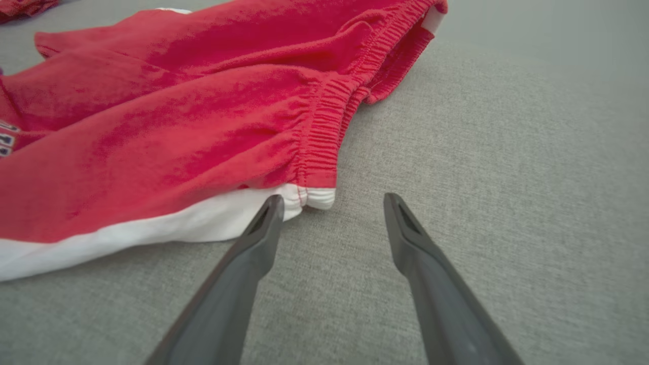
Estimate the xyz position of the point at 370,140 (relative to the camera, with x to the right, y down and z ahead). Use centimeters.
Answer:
(2.9, -2.7, 16.0)

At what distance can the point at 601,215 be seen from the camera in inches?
5.32

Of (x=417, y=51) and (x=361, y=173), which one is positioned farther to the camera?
(x=417, y=51)

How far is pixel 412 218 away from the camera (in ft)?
0.295

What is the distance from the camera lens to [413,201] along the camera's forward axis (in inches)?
5.27

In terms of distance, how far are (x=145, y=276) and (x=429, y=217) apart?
0.137 metres

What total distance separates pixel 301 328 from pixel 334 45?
0.161 m

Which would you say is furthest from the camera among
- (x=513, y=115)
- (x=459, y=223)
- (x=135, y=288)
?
(x=513, y=115)

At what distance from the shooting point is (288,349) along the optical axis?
9.6cm

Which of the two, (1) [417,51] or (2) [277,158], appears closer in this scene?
(2) [277,158]

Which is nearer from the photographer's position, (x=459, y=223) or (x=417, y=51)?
(x=459, y=223)

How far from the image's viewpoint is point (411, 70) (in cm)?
21.7

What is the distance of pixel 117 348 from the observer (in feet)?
0.315

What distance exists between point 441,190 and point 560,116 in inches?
5.64

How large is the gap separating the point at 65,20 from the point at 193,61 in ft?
0.944

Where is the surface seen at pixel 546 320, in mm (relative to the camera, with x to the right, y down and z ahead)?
(95, 59, 103)

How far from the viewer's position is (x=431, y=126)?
0.170 m

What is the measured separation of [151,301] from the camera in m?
0.104

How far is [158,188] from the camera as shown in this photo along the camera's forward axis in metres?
0.115

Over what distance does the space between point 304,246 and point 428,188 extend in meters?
0.075

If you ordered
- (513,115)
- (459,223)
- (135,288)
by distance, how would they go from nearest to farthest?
(135,288) → (459,223) → (513,115)

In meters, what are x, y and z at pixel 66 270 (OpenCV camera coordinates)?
(-0.120, 0.041, 0.111)

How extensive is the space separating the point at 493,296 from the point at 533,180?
8.3cm
